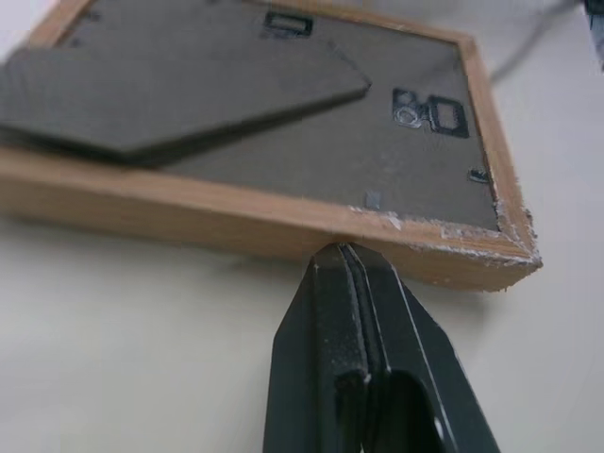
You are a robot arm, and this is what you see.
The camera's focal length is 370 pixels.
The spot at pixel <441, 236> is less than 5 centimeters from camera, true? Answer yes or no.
No.

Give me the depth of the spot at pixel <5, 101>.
It's 9.1 centimeters away.

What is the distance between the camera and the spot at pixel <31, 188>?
I'd say 9.2 centimeters.

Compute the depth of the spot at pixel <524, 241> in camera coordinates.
About 10.7 centimeters from the camera.

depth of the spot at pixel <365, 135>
It's about 12.3 centimeters away.

